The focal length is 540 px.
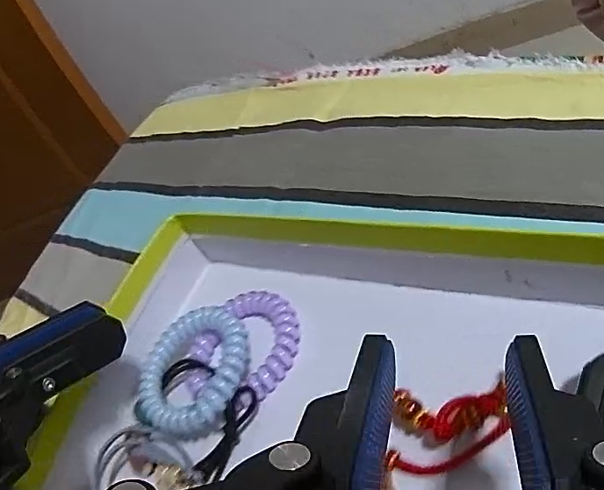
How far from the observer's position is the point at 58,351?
0.596 feet

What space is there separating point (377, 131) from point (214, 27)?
106.5 centimetres

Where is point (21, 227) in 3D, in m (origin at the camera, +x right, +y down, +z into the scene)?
(-0.728, -0.034, 1.251)

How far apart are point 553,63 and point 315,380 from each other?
190 millimetres

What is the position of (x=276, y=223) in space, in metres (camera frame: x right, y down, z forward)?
(-0.010, -0.008, 0.217)

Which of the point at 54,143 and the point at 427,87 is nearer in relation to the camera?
the point at 427,87

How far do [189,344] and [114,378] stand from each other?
45mm

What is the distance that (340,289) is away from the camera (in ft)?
0.71

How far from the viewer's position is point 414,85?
0.927 ft

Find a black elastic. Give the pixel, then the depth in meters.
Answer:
(222,428), 0.190 meters

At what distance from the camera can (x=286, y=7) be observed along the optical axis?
3.791 ft

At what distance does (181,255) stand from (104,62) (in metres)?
1.23

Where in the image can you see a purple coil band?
(284, 331)

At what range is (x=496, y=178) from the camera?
0.21m

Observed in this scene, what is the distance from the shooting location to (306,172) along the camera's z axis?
0.28m

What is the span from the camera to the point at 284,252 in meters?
0.23

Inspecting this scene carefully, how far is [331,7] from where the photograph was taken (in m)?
1.15

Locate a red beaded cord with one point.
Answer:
[450,415]

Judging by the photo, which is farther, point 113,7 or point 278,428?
point 113,7

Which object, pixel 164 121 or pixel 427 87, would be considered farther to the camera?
pixel 164 121

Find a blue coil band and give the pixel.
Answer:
(191,375)
